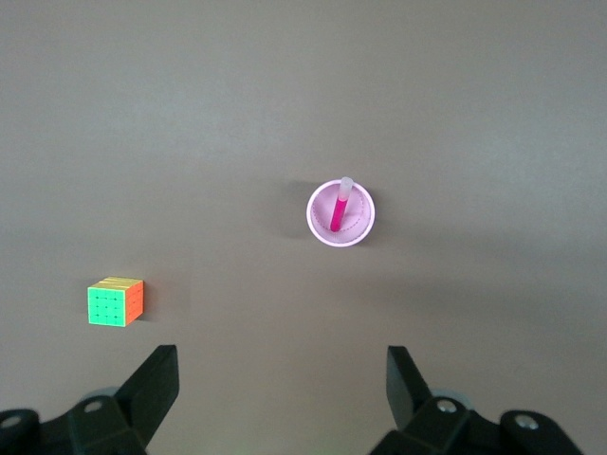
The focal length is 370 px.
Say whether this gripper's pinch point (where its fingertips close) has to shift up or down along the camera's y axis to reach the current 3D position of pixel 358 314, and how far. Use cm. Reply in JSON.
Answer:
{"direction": "down", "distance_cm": 7.5}

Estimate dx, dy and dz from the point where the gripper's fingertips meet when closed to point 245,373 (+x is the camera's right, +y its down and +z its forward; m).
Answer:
(-0.095, 0.185, 0.472)

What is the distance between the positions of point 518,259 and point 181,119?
0.577 metres

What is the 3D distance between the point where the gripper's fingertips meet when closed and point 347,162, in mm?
448

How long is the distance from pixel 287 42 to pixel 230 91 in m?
0.112

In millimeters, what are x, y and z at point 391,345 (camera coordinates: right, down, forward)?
(142, 191, 614)

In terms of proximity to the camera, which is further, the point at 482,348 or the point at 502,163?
the point at 482,348

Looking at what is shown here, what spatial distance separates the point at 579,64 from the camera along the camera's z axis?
1.751 feet

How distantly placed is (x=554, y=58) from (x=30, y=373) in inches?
39.57

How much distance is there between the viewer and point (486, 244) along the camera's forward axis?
1.910ft

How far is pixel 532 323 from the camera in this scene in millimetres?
599

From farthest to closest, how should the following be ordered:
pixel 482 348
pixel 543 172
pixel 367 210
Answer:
pixel 482 348
pixel 543 172
pixel 367 210

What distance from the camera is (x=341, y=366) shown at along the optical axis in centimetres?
62.4

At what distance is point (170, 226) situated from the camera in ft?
1.973

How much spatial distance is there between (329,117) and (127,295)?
0.417 metres

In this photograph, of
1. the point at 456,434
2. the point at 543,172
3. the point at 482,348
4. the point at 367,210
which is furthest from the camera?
the point at 482,348

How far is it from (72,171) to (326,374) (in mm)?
540

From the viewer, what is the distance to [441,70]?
1.783ft

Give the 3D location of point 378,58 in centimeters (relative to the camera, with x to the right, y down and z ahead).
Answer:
(10.8, -25.8, 54.5)

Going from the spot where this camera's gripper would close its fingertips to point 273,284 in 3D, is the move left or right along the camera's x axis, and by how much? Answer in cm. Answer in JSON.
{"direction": "left", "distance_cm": 4.3}

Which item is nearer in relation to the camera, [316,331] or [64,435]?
[64,435]

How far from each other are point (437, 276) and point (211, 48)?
19.72 inches

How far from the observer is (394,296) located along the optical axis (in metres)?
0.601

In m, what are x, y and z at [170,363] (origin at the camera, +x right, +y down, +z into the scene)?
(-0.054, 0.052, 0.145)

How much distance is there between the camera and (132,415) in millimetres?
115

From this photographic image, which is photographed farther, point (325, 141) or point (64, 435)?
point (325, 141)

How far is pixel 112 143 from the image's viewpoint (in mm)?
583
